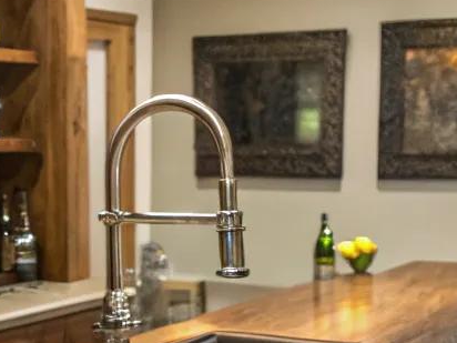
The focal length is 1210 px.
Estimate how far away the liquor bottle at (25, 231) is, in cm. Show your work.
Edge pixels: (24, 190), (27, 282)
Real size ≈ 34.3 cm
Apparent size = √((27 - 24)² + (282 - 190)²) = 92 px
Depth = focal length × real size / apparent size = 1210 × 34.3 / 92 = 451.1 cm
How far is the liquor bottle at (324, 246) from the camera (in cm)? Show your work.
Edge pixels: (324, 213), (324, 280)
Real size ≈ 23.8 cm
Apparent size = 280 - 213 = 67 px
Depth = focal length × real size / apparent size = 1210 × 23.8 / 67 = 429.8 cm
